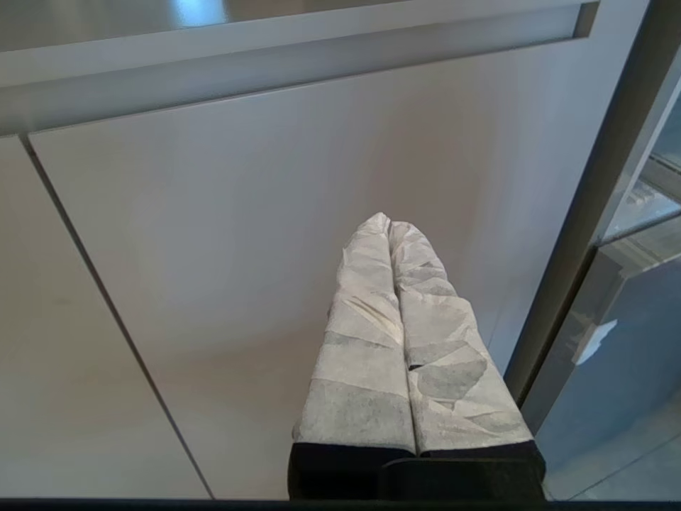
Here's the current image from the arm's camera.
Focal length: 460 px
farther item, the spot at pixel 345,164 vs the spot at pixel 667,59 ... spot at pixel 667,59
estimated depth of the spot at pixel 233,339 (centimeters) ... 45.8
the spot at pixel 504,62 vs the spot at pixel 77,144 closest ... spot at pixel 77,144
